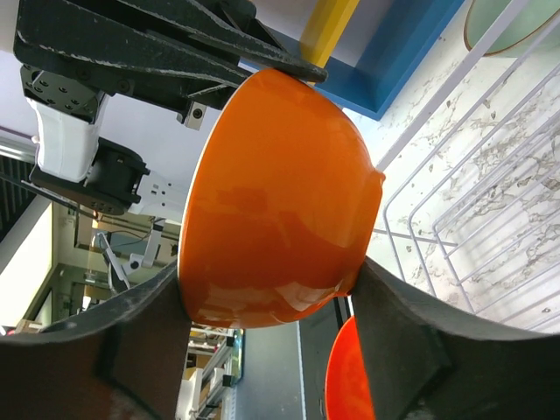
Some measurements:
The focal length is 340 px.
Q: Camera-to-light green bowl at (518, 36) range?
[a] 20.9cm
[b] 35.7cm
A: [b]
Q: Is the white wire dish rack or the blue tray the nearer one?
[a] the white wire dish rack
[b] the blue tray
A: [a]
